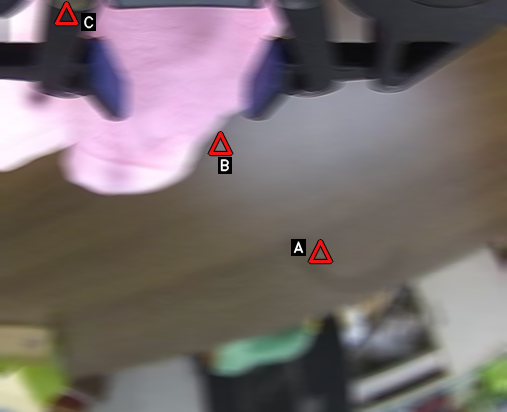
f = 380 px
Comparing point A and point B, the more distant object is point A.
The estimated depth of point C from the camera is 58 mm.
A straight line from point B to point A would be 181 mm long.
